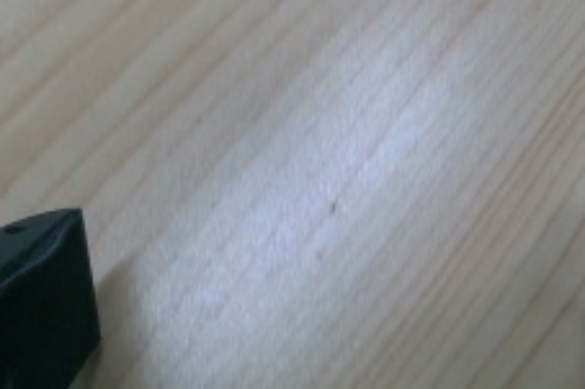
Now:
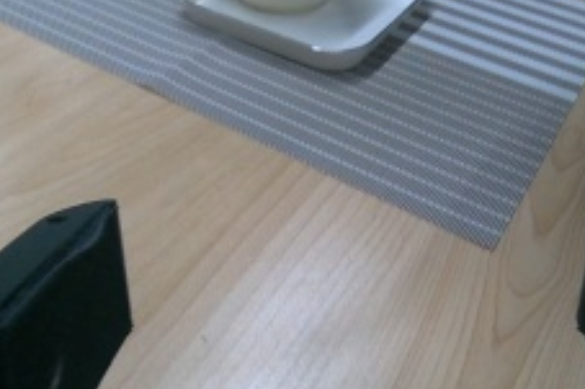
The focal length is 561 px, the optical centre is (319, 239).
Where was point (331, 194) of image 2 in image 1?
out of view
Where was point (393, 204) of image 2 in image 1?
out of view
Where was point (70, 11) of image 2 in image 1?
out of view
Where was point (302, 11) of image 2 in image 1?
out of view
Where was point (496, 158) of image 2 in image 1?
out of view
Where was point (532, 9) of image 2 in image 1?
out of view
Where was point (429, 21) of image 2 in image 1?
out of view
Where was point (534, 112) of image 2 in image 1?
out of view
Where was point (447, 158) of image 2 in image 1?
out of view
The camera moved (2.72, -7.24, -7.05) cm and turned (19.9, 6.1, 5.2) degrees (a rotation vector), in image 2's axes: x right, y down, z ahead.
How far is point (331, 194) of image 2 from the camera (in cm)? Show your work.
Same point in image 1: out of view, so can't triangulate
Estimated depth ≈ 28.7 cm
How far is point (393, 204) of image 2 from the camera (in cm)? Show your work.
Same point in image 1: out of view, so can't triangulate
Estimated depth ≈ 28.5 cm
